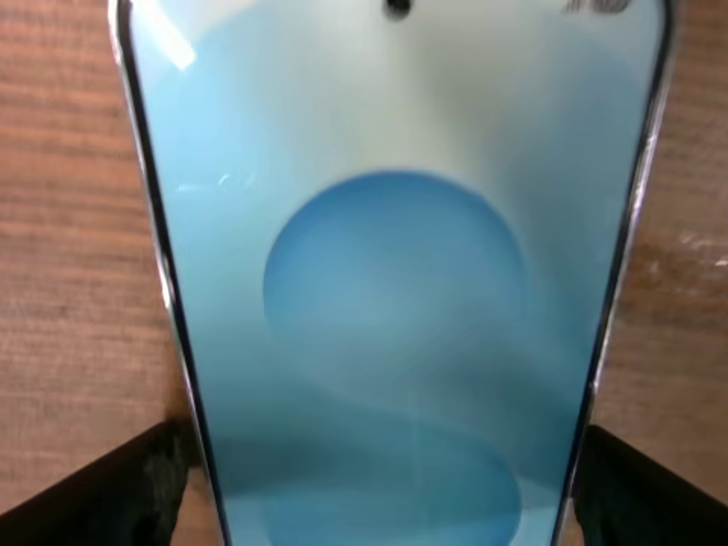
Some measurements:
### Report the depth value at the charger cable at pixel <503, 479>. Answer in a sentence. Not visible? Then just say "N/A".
N/A

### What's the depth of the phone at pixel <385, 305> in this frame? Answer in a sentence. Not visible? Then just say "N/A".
The phone at pixel <385, 305> sits 8.2 cm from the camera.

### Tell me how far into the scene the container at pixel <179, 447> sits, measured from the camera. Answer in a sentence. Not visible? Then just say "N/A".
N/A

